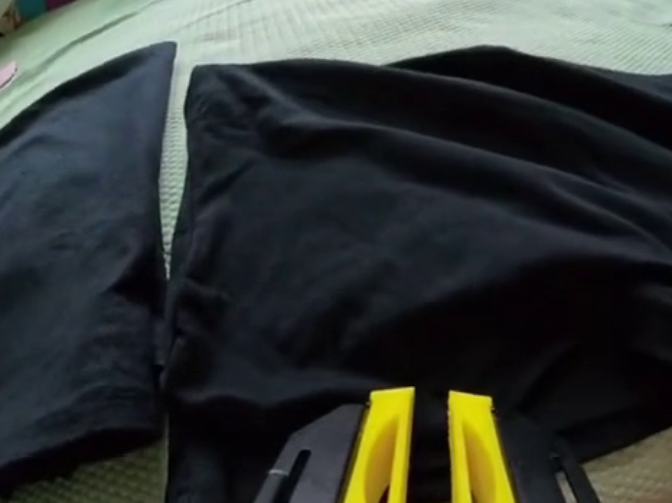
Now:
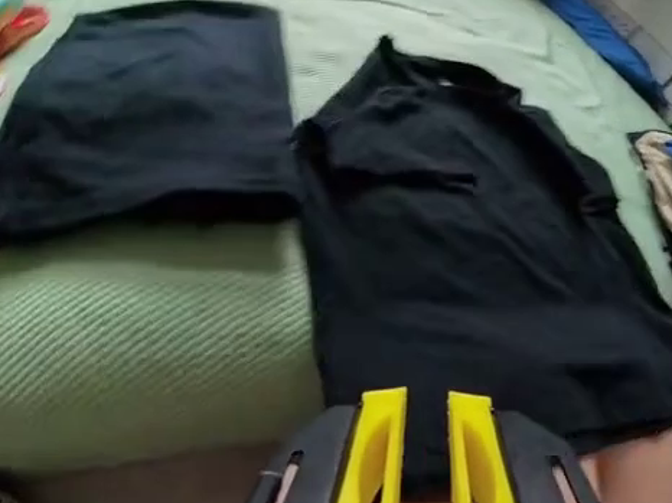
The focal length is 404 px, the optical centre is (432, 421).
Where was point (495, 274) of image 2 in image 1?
[593, 413]
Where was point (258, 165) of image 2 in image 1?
[73, 367]
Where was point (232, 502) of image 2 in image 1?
out of view
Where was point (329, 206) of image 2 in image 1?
[225, 378]
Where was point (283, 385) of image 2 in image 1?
out of view
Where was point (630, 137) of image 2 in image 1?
out of view
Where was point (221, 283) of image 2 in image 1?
out of view
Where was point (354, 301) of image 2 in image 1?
out of view
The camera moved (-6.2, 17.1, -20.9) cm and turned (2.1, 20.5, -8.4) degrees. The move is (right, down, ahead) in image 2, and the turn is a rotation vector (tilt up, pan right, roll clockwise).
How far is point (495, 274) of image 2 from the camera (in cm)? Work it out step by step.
Same point in image 1: (593, 413)
Lens distortion: too large to triangulate
Estimated depth ~ 42.4 cm
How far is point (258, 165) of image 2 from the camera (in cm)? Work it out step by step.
Same point in image 1: (73, 367)
Lens distortion: too large to triangulate
Estimated depth ~ 29.1 cm
